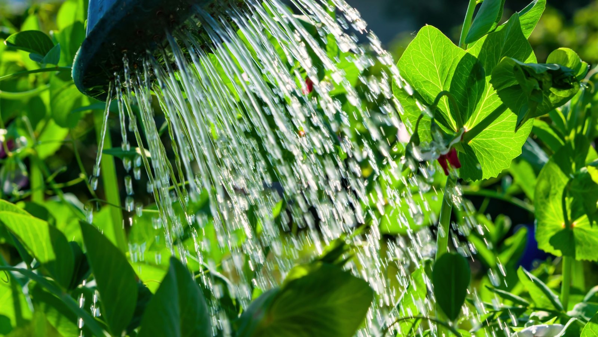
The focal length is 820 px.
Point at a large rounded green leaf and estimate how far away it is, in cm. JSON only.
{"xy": [468, 92], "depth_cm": 45.6}
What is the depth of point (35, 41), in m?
0.552
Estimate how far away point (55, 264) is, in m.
0.371
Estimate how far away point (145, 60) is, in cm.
46.9
